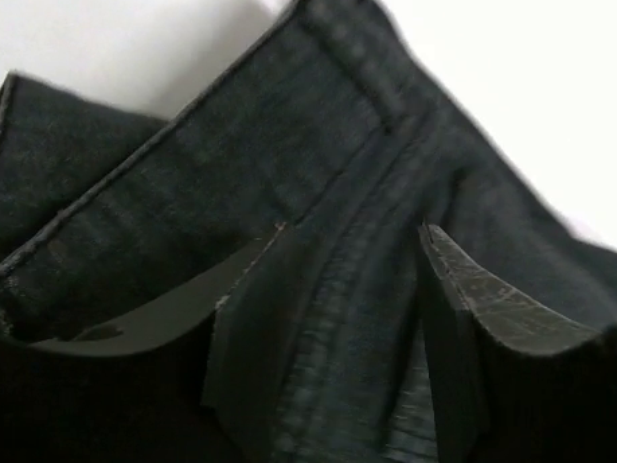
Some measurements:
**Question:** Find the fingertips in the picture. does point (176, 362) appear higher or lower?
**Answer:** Lower.

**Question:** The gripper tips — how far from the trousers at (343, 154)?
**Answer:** 5.7 cm.

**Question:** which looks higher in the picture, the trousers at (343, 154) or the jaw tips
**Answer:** The trousers at (343, 154).

